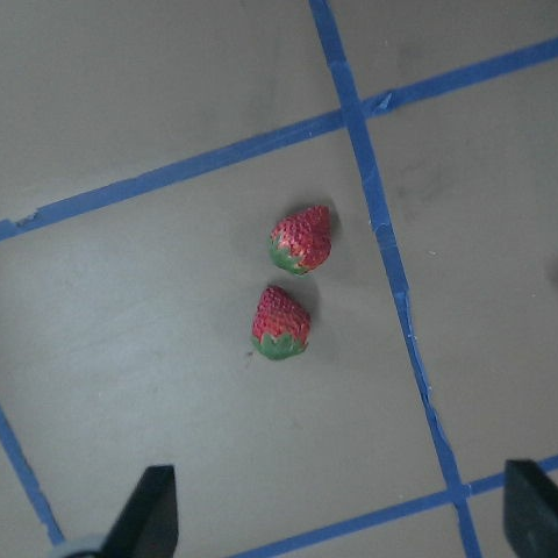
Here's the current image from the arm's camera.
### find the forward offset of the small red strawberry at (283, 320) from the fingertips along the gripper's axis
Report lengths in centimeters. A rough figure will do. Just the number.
12

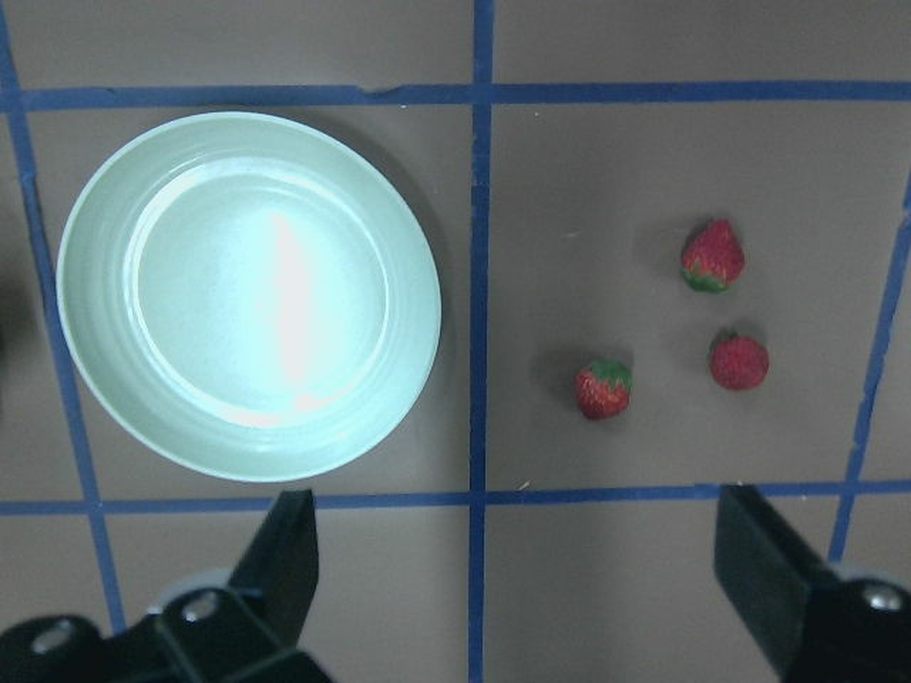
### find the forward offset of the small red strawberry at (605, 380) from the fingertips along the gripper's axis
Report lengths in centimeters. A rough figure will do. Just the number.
21

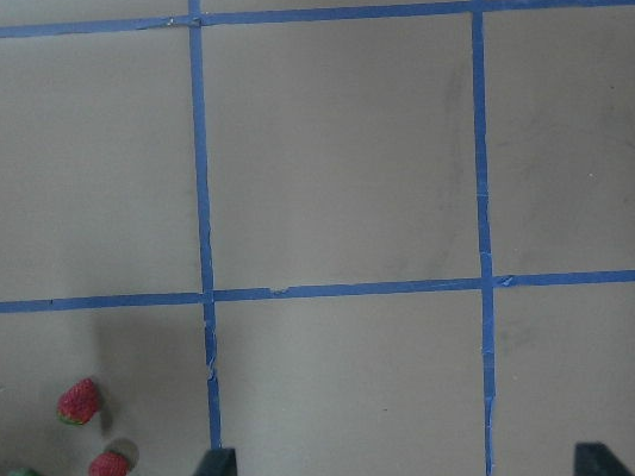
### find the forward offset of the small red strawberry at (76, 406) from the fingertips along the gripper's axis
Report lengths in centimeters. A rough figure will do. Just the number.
29

